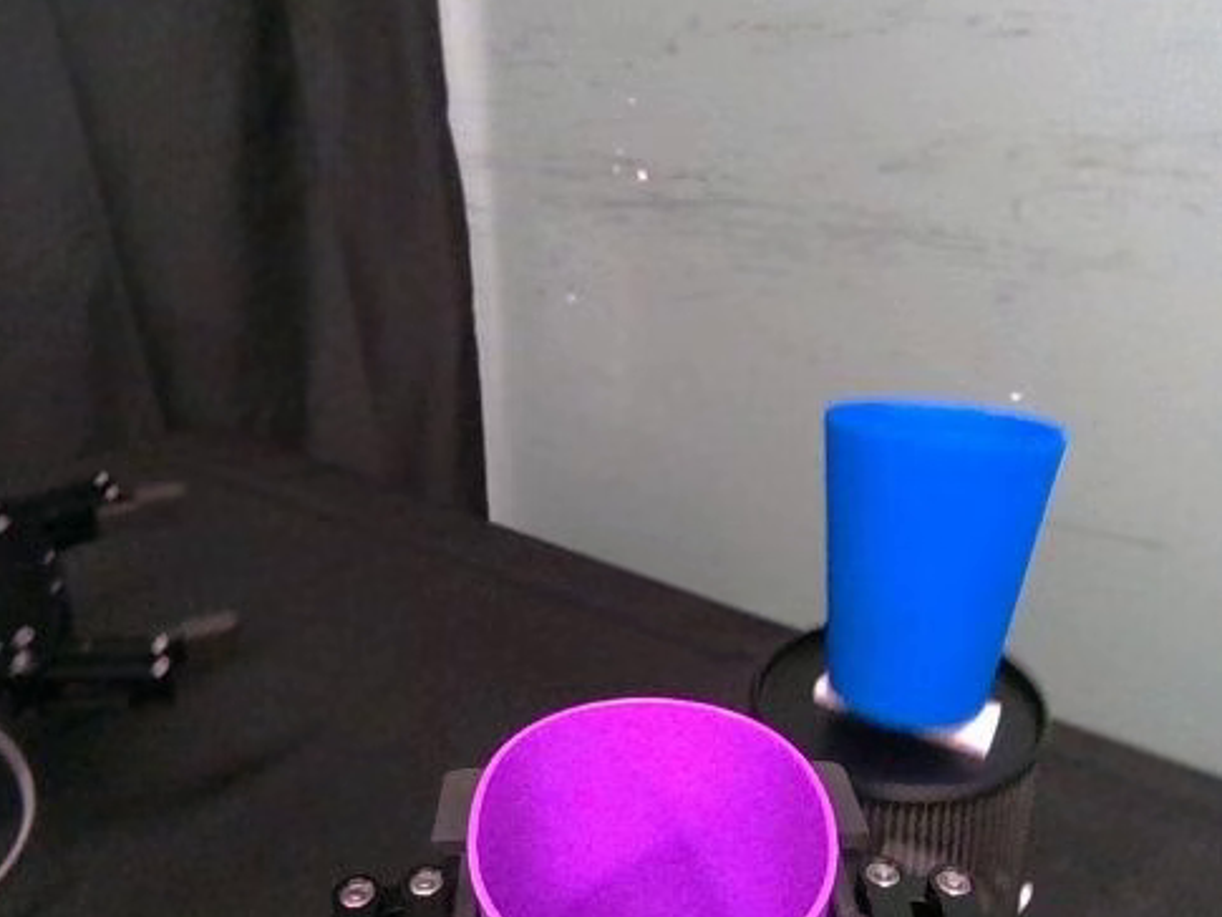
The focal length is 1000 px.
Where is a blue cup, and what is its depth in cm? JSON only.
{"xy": [938, 492], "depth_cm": 24.5}
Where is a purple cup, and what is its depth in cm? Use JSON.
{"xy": [653, 845], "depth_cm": 16.7}
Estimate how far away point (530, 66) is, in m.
0.87
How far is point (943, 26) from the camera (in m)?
0.64
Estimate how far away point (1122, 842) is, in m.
0.36
